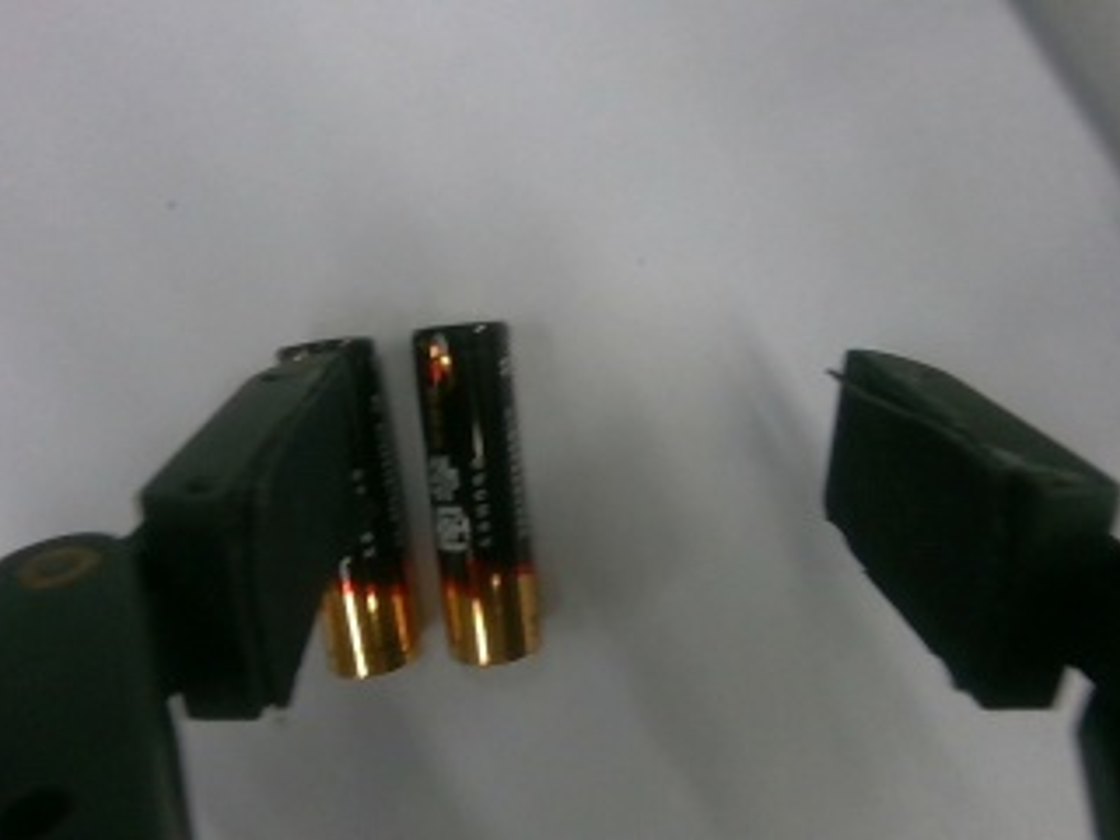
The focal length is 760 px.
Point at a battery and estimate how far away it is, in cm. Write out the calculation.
Position in the image: (460, 355)
Edges: (459, 327), (496, 661)
Size in the image = √((496 − 459)² + (661 − 327)²) = 336 px
Physical size ≈ 4.9 cm
Depth = focal length × physical size ÷ size in the image = 760 × 4.9 ÷ 336 = 11.1 cm
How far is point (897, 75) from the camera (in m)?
0.113
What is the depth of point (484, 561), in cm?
10.9
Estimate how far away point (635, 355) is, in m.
0.118
